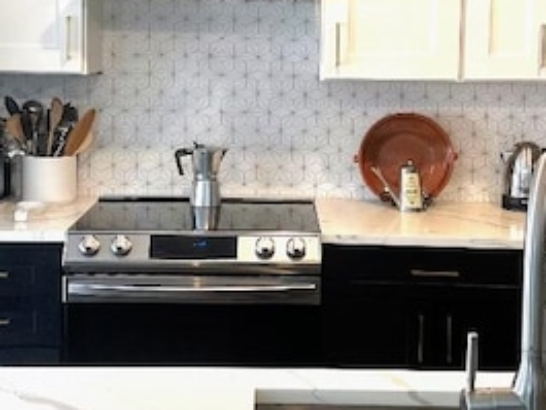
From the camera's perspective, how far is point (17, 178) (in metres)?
3.71

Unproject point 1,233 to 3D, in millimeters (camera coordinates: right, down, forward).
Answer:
(-832, 86, 3104)

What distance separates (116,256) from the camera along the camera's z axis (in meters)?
3.12

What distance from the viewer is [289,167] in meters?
3.74

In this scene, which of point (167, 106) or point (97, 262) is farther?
point (167, 106)

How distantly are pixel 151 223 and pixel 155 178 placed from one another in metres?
0.47

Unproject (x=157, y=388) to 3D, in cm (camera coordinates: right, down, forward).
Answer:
(-20, 31, 176)

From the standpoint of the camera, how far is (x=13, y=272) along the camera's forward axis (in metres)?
3.14

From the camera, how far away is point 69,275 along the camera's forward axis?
10.2 feet

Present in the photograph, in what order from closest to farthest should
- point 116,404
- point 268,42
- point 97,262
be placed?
1. point 116,404
2. point 97,262
3. point 268,42

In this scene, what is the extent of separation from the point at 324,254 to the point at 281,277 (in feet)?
0.51

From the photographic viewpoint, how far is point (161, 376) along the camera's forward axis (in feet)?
6.01

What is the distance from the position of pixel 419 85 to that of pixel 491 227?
2.26 feet

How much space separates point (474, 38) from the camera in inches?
131

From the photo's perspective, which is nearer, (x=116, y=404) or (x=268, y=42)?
(x=116, y=404)

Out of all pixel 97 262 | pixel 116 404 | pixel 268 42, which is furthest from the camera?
pixel 268 42

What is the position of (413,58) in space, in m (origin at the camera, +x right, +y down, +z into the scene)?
(0.47, -0.49, 3.35)

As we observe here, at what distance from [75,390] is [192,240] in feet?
4.68

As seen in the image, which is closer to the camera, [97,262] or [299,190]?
[97,262]

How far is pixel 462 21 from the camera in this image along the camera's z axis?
333cm

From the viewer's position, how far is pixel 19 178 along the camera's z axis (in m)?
3.70

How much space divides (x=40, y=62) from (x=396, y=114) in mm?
1285

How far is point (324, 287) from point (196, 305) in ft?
1.32
